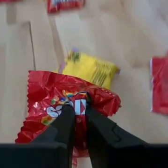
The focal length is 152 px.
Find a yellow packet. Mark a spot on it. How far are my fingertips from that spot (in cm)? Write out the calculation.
Where the fingertips would meet: at (79, 111), depth ≈ 11.0 cm
Yellow packet: at (89, 70), depth ≈ 18.2 cm
Ahead = object depth − fingertip depth = 18.2 − 11.0 = 7.2 cm
Right of the fingertips ≈ 1.9 cm
Down from the fingertips ≈ -3.7 cm
Distance = √(ahead² + right² + down²) = √(7.2² + 1.9² + (-3.7)²) = 8.3 cm
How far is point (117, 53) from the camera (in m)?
0.223
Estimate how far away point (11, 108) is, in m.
0.186
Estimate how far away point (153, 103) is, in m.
0.178
